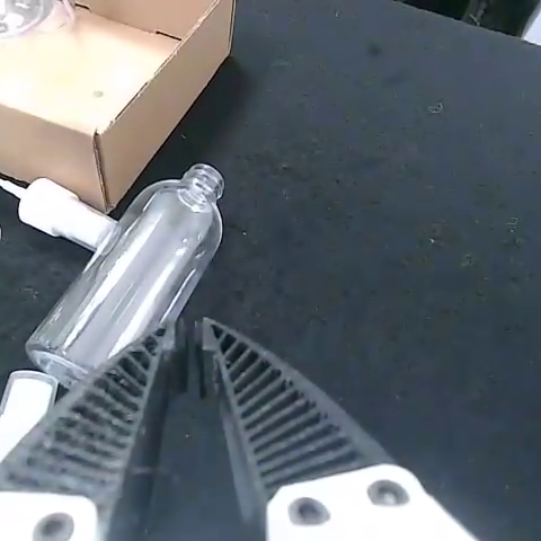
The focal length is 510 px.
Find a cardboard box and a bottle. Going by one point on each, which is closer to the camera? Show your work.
Cardboard box: pixel (76, 106), depth ≈ 27.3 cm
Bottle: pixel (136, 284), depth ≈ 18.7 cm
Depths: 18.7 < 27.3
Answer: bottle
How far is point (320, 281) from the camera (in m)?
0.23
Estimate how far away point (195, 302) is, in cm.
21.6
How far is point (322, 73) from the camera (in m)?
0.30
